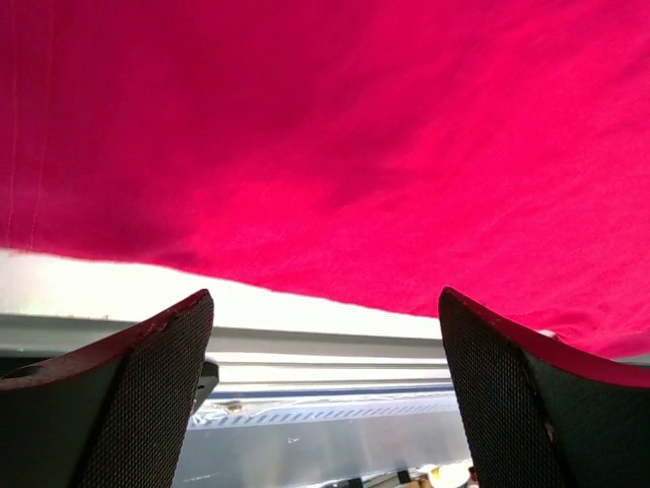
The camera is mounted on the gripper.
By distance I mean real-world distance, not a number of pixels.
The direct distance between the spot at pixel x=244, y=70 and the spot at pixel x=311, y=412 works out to 0.315 m.
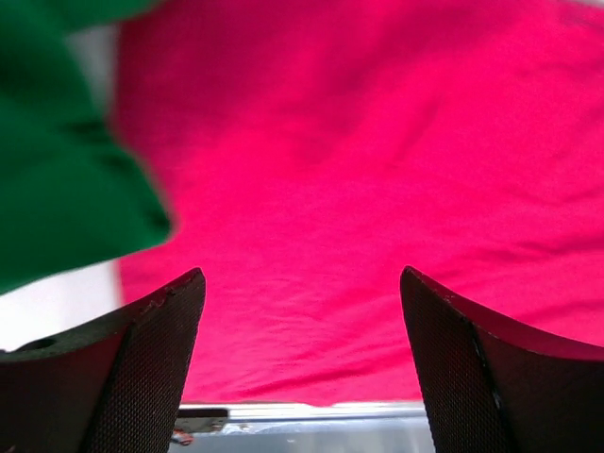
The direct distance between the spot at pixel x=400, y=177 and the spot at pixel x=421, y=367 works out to 0.082 m.
